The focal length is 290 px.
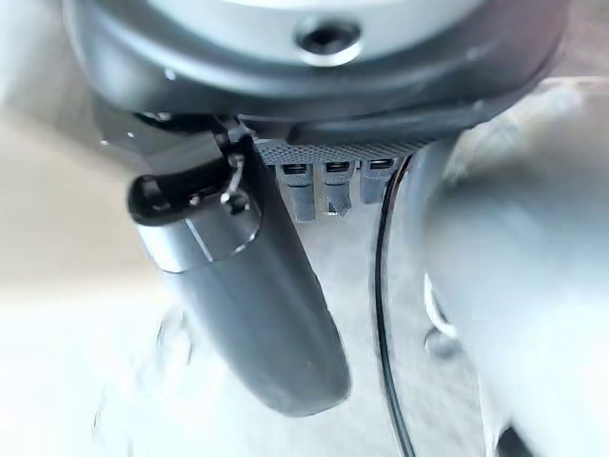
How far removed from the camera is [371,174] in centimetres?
12.0

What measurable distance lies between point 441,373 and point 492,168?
73.7 cm

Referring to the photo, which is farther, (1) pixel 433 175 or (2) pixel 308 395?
(1) pixel 433 175

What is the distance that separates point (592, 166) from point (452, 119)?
0.05 metres

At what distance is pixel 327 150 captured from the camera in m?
0.07

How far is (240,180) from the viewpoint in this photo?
6.2 cm

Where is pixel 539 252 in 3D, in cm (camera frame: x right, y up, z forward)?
(9.0, -0.6, 10.9)

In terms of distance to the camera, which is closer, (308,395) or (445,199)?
(308,395)

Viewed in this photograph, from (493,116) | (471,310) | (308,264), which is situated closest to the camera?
(493,116)

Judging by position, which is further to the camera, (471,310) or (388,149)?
(471,310)

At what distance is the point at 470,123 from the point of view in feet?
0.20

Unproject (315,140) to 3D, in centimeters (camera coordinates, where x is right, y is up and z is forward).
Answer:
(0.3, 2.2, 6.3)

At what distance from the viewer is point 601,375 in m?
0.10

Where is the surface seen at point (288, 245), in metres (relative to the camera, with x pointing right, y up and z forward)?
(-0.004, -0.002, 0.076)

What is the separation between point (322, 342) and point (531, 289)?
0.280ft

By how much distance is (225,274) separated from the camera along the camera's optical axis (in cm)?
6.7

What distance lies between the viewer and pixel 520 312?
11.2cm

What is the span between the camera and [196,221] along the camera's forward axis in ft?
0.20

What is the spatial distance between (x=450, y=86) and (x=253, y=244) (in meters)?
0.05

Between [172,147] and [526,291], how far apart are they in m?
0.13

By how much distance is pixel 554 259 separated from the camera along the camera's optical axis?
0.346 ft

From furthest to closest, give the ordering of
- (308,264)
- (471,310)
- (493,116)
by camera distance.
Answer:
(471,310)
(308,264)
(493,116)
